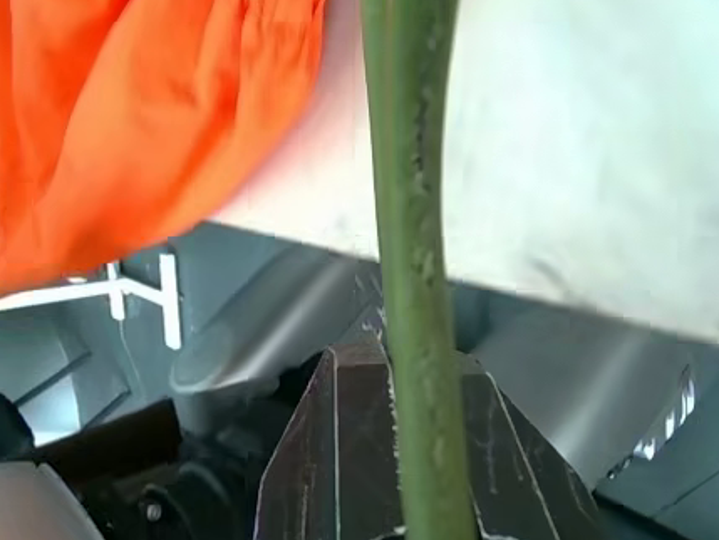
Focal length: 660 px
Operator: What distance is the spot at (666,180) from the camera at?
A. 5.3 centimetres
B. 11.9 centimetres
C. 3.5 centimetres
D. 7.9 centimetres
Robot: B
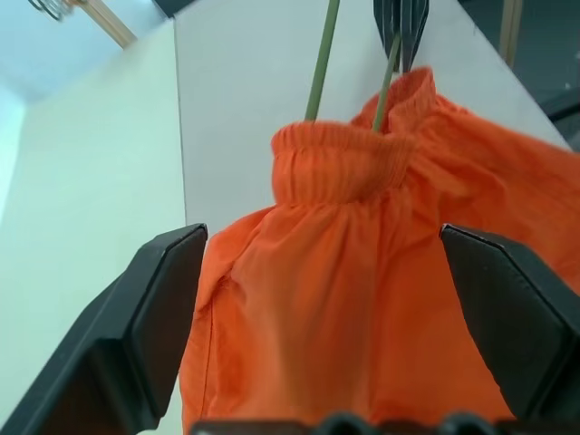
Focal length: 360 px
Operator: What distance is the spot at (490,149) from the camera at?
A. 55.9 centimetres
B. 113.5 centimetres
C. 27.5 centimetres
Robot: C
